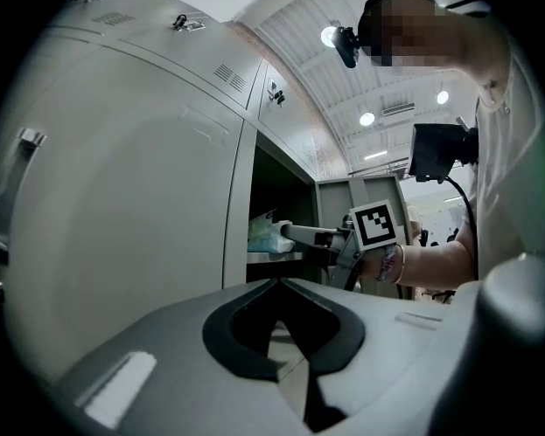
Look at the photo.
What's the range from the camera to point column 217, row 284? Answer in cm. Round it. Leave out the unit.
12
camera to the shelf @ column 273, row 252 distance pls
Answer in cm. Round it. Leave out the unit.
26
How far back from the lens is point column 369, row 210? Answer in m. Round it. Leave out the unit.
0.17
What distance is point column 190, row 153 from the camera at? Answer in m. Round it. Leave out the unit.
0.12
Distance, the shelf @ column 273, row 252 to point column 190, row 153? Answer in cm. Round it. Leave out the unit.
21
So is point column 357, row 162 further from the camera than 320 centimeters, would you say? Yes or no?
yes
